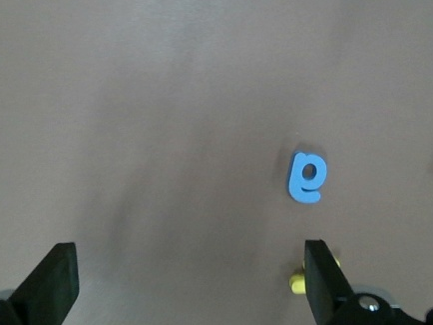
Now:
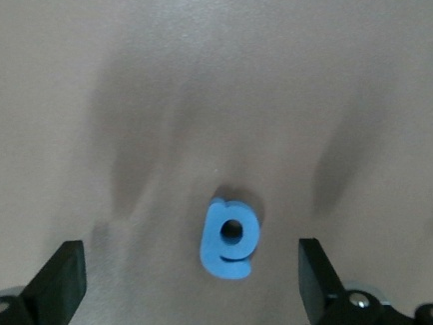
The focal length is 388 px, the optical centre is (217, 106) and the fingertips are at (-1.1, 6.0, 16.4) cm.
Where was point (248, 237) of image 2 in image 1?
[320, 174]
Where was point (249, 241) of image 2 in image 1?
[321, 177]
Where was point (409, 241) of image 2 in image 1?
[417, 177]
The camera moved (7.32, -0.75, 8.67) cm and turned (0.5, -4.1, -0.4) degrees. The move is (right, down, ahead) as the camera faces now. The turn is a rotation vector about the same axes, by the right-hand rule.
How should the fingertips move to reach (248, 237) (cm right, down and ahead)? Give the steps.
Same point in image 1: (320, 174)
Lens distortion: small
Corrected for the turn = (320, 174) rotated by (-0.5, 4.1, 0.4) degrees = (350, 180)
Parallax in x = 350 - 248 = 102 px
Pixels from centre = 350 - 217 = 133 px
Depth = (focal length * move right - pixels from centre * move ahead) / parallax = (388 * 7.32 - 133 * 8.67) / 102 = (2840.16 - 1153.11) / 102 = 1687.05 / 102 = 16.5 cm
Right of the camera = (x - centre x) * depth / focal length = (248 - 217) * 16.5 / 388 = 1.3 cm
Down from the camera = (y - centre y) * depth / focal length = (237 - 106) * 16.5 / 388 = 5.6 cm
From the fingertips = (right, down, depth) - fingertips = (1.3, 5.6, 16.5) - (-1.1, 6.0, 16.4) = (2.4, -0.4, 0.1) cm
Between the fingers? maybe
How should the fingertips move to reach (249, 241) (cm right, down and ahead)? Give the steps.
Same point in image 1: (321, 177)
Lens distortion: small
Corrected for the turn = (321, 177) rotated by (-0.5, 4.1, 0.4) degrees = (351, 183)
Parallax in x = 351 - 249 = 102 px
Pixels from centre = 351 - 217 = 134 px
Depth = (focal length * move right - pixels from centre * move ahead) / parallax = (388 * 7.32 - 134 * 8.67) / 102 = (2840.16 - 1161.78) / 102 = 1678.38 / 102 = 16.5 cm
Right of the camera = (x - centre x) * depth / focal length = (249 - 217) * 16.5 / 388 = 1.4 cm
Down from the camera = (y - centre y) * depth / focal length = (241 - 106) * 16.5 / 388 = 5.7 cm
From the fingertips = (right, down, depth) - fingertips = (1.4, 5.7, 16.5) - (-1.1, 6.0, 16.4) = (2.5, -0.3, 0.1) cm
Between the fingers? maybe
